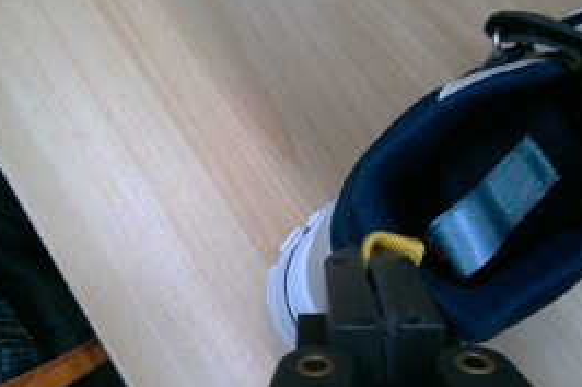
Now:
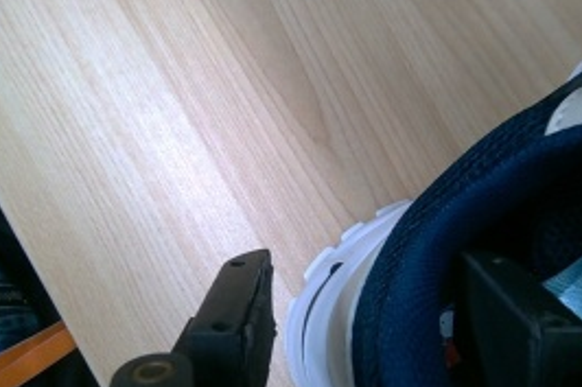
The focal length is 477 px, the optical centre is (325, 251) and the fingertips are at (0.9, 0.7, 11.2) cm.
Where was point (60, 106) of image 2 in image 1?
[81, 132]
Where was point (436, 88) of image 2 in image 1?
[371, 117]
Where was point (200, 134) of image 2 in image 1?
[195, 151]
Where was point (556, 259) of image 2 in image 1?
[456, 193]
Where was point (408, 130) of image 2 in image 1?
[352, 145]
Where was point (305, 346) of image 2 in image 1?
[287, 286]
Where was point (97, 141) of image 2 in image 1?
[111, 158]
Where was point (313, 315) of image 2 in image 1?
[292, 264]
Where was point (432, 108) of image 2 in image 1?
[369, 130]
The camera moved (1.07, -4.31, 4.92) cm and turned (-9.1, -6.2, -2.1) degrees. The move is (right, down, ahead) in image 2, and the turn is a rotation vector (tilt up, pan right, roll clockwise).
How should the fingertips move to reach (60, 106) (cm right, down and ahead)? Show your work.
Match in image 1: (81, 132)
Lens distortion: small
Corrected for the turn = (81, 132) rotated by (9.1, 6.2, 2.1) degrees = (138, 47)
Parallax in x = 138 - 60 = 78 px
Pixels from centre = 138 - 325 = -187 px
Depth = (focal length * move right - pixels from centre * move ahead) / parallax = (477 * 1.07 - (-187) * 4.92) / 78 = (510.39 - (-920.04)) / 78 = 1430.43 / 78 = 18.3 cm
Right of the camera = (x - centre x) * depth / focal length = (60 - 325) * 18.3 / 477 = -10.2 cm
Down from the camera = (y - centre y) * depth / focal length = (106 - 251) * 18.3 / 477 = -5.6 cm
Offset = (right, down, depth) - fingertips = (-10.2, -5.6, 18.3) - (0.9, 0.7, 11.2) = (-11.1, -6.3, 7.1) cm
Would the fingertips close on that exact spot? no
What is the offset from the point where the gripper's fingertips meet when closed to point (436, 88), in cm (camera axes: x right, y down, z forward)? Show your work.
Match in image 1: (371, 117)
Lens distortion: small
Corrected for the turn = (371, 117) rotated by (9.1, 6.2, 2.1) degrees = (435, 30)
Parallax in y = 30 - 88 = -58 px
Pixels from centre = 30 - 251 = -221 px
Depth = (focal length * move down - pixels from centre * move ahead) / parallax = (477 * (-4.31) - (-221) * 4.92) / (-58) = (-2055.87 - (-1087.32)) / (-58) = -968.55 / (-58) = 16.7 cm
Right of the camera = (x - centre x) * depth / focal length = (436 - 325) * 16.7 / 477 = 3.9 cm
Down from the camera = (y - centre y) * depth / focal length = (88 - 251) * 16.7 / 477 = -5.7 cm
Offset = (right, down, depth) - fingertips = (3.9, -5.7, 16.7) - (0.9, 0.7, 11.2) = (3.0, -6.4, 5.5) cm
Would the fingertips close on that exact spot? no
